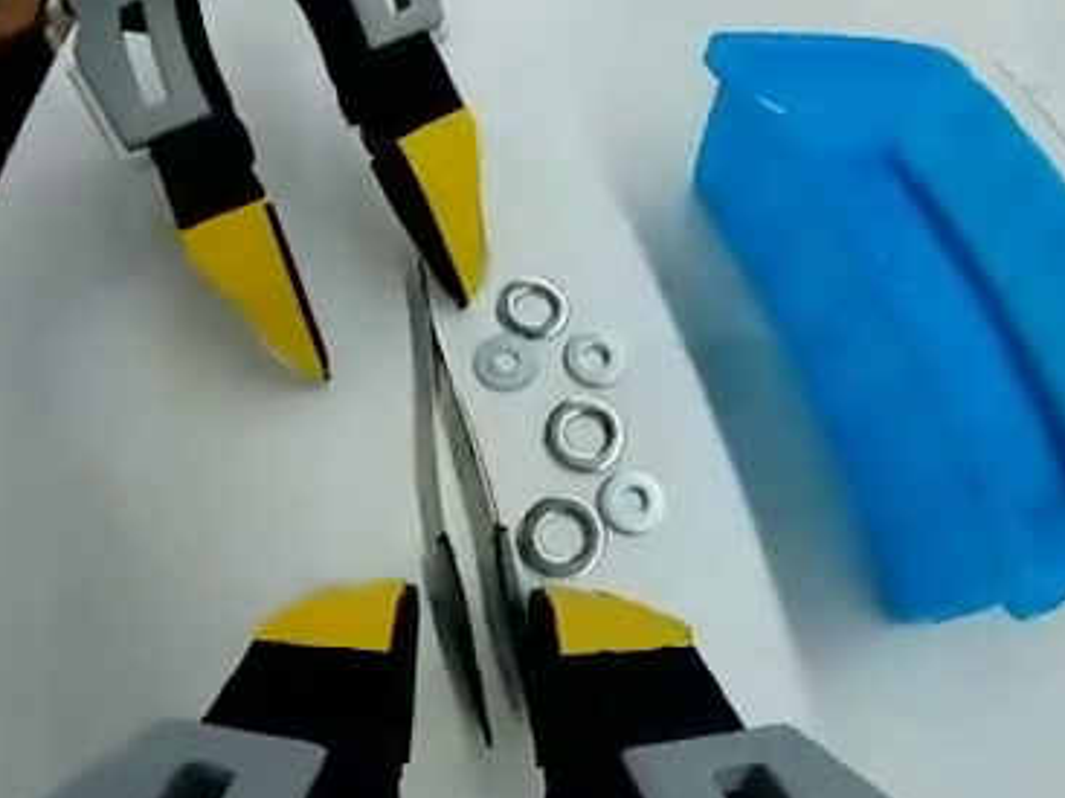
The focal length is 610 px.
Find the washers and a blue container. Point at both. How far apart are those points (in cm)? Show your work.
Washers: pixel (567, 433), depth ≈ 14.4 cm
Blue container: pixel (944, 314), depth ≈ 16.0 cm
Offset in the image plane ≈ 13.5 cm
Depth offset = 16.0 − 14.4 = 1.6 cm
Straight-line distance = √(offset in the image plane² + depth offset²) = √(13.5² + 1.6²) = 13.6 cm
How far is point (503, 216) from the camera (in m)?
0.183
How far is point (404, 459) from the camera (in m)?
0.140
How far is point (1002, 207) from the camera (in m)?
0.156
